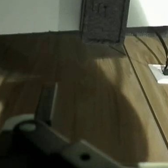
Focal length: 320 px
<question>Can you see whether the surface at (54, 59) or the surface at (13, 162) is farther from the camera?</question>
<answer>The surface at (54, 59).</answer>
<question>Can you see whether the surface at (132, 142) or the surface at (95, 55) is farther from the camera?</question>
<answer>The surface at (95, 55).</answer>
<question>Can you see whether the surface at (141, 103) or the surface at (118, 72) is farther from the camera?</question>
<answer>The surface at (118, 72).</answer>
<question>Please report the distance between the lens and the surface at (162, 163). Measure in mm.</question>
<answer>621 mm.</answer>
<question>What distance separates the surface at (95, 55) from the surface at (13, 162), in mm?</question>
<answer>1073 mm.</answer>
<question>Estimate, in the real 3D scene, the distance from the surface at (118, 72) to the surface at (132, 142). Measure in mm.</question>
<answer>391 mm.</answer>
